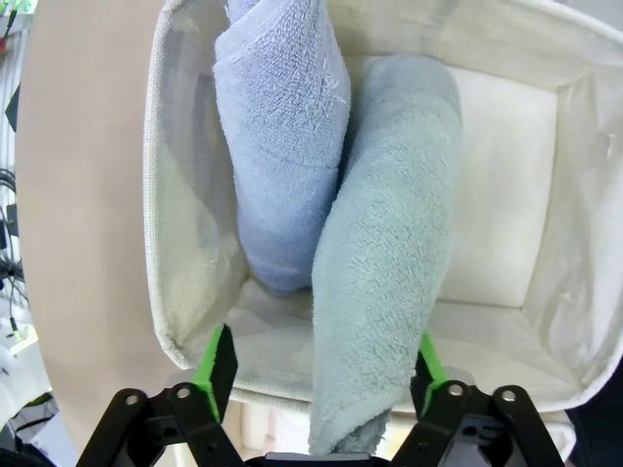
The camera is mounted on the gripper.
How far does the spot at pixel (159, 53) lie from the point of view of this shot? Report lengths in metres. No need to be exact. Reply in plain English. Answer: Relative to the camera, the spot at pixel (159, 53) sits at a depth of 0.14 m.
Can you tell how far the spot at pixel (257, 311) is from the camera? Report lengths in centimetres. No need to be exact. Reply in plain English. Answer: In this image, the depth of the spot at pixel (257, 311) is roughly 26 cm.
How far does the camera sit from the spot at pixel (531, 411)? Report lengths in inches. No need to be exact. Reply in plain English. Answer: Measured from the camera, the spot at pixel (531, 411) is 3 in away.
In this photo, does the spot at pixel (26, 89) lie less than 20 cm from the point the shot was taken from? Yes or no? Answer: No.
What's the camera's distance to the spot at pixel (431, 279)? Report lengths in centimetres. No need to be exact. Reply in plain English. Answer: The estimated depth of the spot at pixel (431, 279) from the camera is 13 cm.
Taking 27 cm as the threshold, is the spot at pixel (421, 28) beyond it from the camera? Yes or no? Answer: No.
